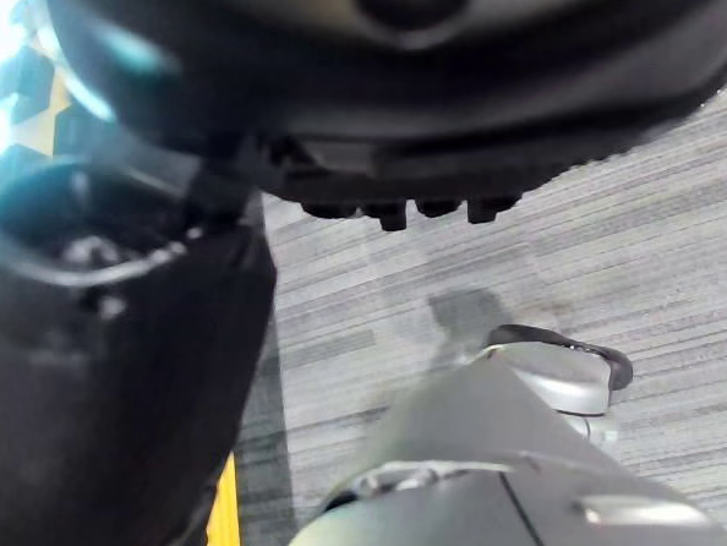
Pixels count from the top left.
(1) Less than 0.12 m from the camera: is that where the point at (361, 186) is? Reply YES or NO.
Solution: YES
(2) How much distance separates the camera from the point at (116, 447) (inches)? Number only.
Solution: 1.7
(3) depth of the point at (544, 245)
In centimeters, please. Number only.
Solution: 54.6
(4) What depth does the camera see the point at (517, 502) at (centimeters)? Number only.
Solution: 10.6
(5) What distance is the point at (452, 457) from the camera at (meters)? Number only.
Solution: 0.107
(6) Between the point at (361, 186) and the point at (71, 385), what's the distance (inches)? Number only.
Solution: 1.8
